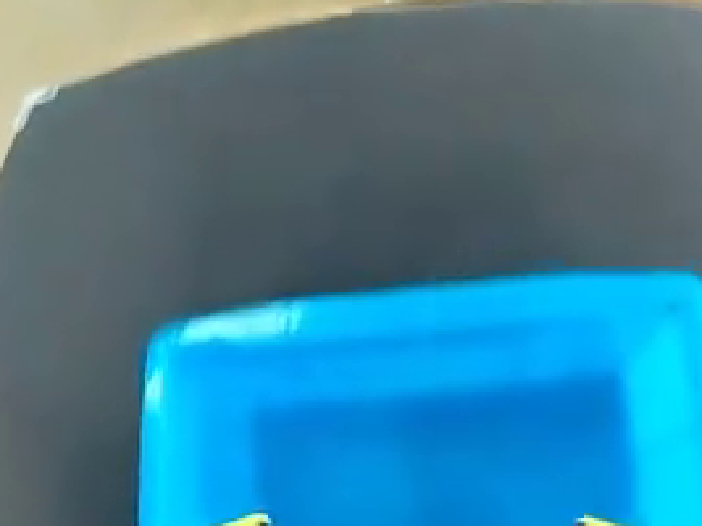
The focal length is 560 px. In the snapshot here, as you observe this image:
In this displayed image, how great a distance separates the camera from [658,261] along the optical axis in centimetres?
21.2

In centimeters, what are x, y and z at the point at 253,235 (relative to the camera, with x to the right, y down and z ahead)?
(-4.6, -1.3, 25.7)

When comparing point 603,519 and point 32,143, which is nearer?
point 603,519

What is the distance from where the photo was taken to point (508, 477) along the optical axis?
0.612ft

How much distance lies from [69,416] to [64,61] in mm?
1800

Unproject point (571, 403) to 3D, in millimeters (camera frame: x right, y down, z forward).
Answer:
(83, 53, 193)

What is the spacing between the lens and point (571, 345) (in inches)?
6.58

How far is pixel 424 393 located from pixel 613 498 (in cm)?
8.3

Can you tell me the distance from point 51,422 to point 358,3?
1.45 meters

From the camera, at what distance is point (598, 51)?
271 millimetres

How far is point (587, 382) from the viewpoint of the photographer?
19.4cm

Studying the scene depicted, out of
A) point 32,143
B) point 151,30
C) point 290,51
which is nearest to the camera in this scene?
point 290,51

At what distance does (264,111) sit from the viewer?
291 mm

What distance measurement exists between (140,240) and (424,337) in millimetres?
176

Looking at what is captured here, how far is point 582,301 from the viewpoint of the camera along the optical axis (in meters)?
0.14

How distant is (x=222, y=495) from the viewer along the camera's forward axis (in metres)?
0.18

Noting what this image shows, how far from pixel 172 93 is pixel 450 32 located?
0.550 feet

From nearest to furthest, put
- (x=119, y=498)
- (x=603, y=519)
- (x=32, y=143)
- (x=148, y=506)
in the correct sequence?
(x=148, y=506)
(x=603, y=519)
(x=119, y=498)
(x=32, y=143)

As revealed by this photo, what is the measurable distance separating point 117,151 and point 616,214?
272 mm

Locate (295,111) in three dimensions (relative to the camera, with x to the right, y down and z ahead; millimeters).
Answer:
(-30, -80, 286)

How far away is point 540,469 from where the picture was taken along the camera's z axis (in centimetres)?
18.5

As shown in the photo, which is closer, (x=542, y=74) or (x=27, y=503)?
(x=27, y=503)

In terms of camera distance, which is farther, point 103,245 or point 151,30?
point 151,30
